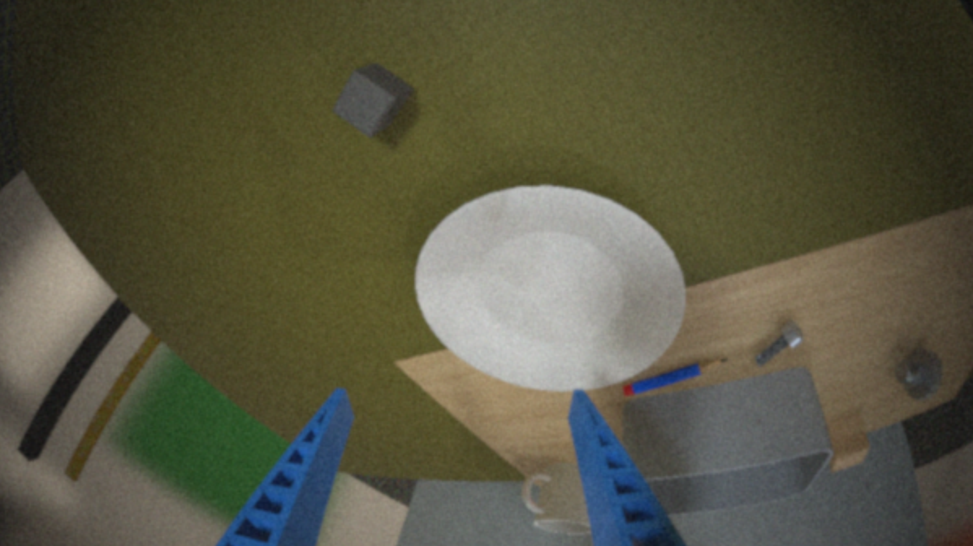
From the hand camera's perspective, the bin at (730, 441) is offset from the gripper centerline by 8.2 centimetres down.
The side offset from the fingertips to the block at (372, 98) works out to 4.0 centimetres to the left.
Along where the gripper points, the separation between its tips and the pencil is 8.7 centimetres.
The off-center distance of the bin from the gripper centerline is 20.2 centimetres to the right.
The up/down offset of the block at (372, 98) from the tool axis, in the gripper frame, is 12.6 centimetres up.
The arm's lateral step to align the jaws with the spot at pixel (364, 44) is 5.0 centimetres to the left.
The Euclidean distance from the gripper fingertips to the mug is 32.3 centimetres.
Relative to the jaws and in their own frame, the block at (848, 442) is 40.8 centimetres to the right, 11.6 centimetres down and 2.0 centimetres forward.
